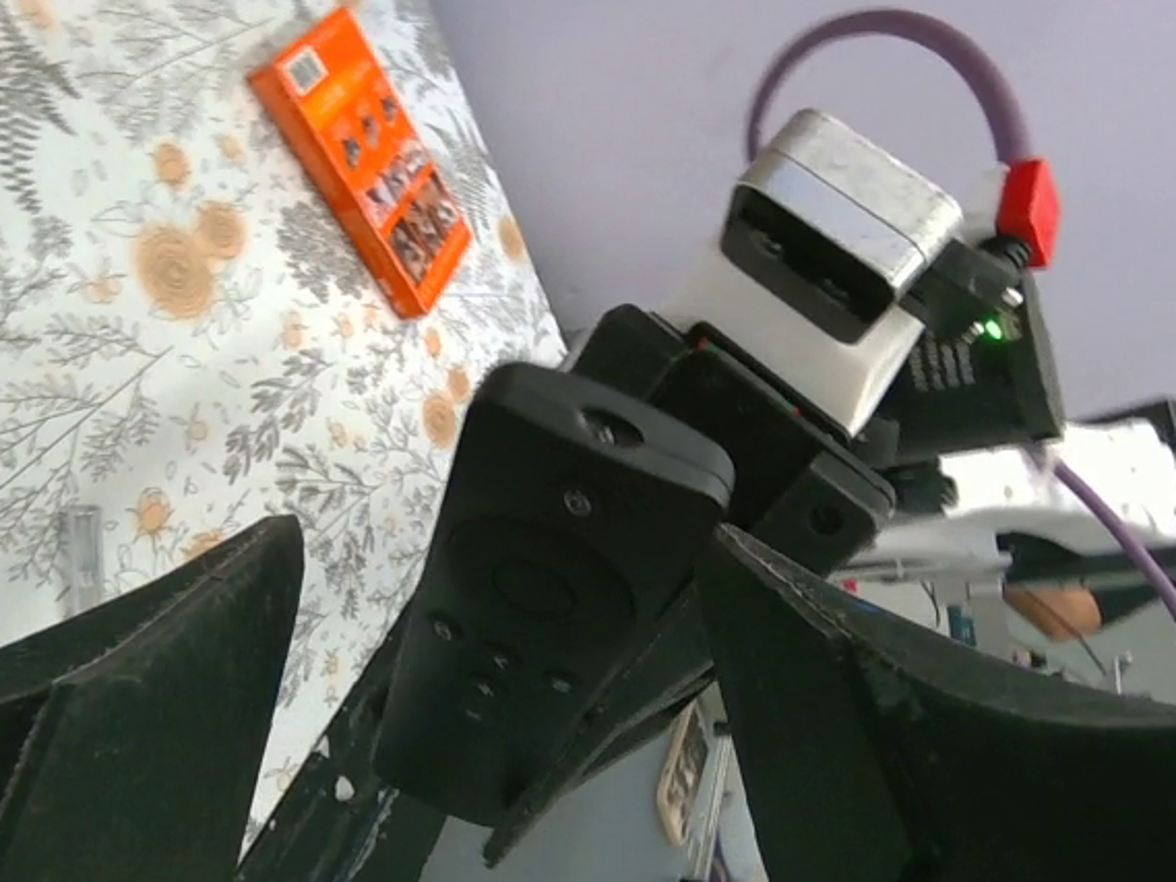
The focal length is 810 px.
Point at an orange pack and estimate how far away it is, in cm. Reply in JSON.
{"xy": [327, 93], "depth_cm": 47.3}
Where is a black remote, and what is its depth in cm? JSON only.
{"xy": [585, 505], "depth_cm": 11.6}
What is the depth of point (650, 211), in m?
0.728
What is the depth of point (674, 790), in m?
0.825
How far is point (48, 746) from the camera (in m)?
0.067
